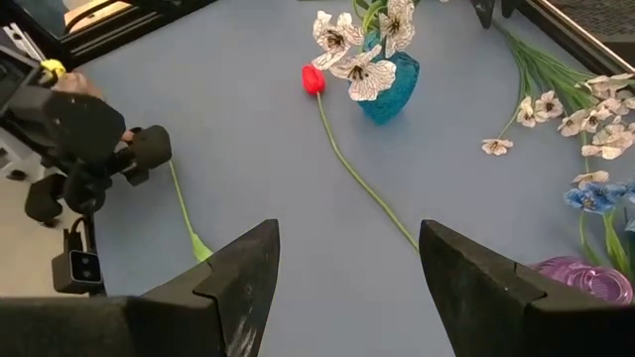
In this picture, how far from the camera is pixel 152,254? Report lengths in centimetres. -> 42.9 cm
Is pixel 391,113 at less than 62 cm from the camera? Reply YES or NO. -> YES
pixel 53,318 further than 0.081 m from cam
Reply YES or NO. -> NO
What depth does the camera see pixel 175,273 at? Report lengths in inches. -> 16.2 in
